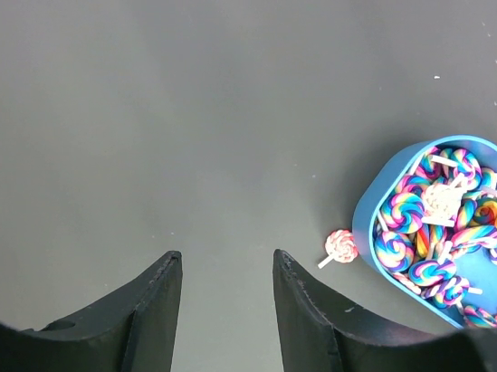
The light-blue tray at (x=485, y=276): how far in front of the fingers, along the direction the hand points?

Approx. 5.2 cm.

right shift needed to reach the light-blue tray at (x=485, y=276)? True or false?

true

